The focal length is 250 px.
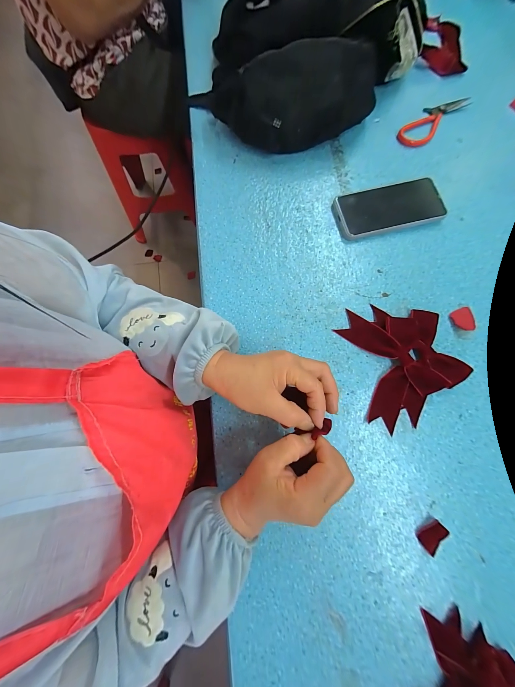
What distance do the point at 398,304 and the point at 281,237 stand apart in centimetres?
20.0

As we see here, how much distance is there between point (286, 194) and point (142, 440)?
0.405m

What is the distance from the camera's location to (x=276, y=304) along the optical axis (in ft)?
1.183

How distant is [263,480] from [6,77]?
2.250m

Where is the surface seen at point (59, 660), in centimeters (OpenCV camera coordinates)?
(-13.3, 21.3, 16.6)

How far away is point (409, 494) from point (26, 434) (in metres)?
0.387

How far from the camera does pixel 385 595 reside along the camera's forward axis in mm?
280

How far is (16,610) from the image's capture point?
0.459ft

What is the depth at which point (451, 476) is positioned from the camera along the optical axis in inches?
12.14

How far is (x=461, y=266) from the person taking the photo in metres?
0.375

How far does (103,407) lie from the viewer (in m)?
0.200

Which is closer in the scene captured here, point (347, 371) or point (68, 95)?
point (347, 371)

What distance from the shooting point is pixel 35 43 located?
1.870 feet

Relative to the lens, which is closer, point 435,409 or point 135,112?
point 435,409

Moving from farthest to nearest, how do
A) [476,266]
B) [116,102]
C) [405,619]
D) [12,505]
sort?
[116,102], [476,266], [405,619], [12,505]

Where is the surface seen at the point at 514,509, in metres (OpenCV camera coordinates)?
(0.313, 0.202, 0.302)

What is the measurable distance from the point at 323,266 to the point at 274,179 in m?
0.173

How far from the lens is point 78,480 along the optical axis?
17.7 cm

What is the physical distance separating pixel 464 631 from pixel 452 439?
0.652ft

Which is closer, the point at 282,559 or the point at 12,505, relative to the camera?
the point at 12,505

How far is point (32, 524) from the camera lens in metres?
0.154

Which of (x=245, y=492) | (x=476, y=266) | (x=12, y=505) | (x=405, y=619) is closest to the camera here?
(x=12, y=505)

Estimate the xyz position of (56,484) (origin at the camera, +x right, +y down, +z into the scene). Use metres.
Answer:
(-0.134, 0.094, 0.165)
